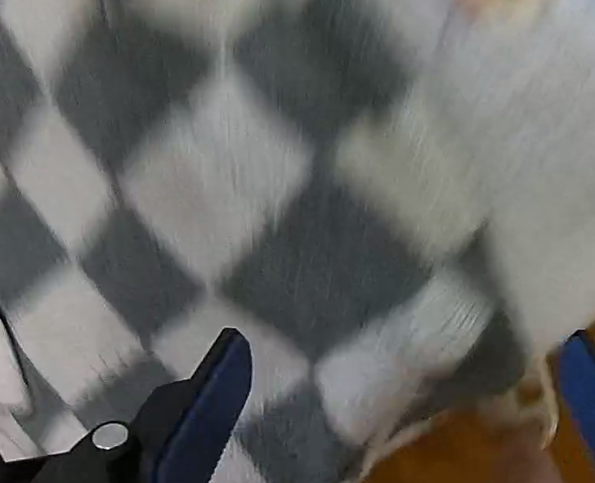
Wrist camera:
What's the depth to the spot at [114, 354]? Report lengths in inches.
It's 9.8 in away.
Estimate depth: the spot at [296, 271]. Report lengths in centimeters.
I'd say 20.5 cm.
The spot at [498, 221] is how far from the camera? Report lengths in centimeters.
19.0 cm, roughly.
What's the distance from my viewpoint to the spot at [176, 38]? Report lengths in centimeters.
It's 18.8 cm away.
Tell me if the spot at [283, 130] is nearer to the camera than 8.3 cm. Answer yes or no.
No.
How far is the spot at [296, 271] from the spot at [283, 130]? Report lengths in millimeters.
It's about 56 mm.
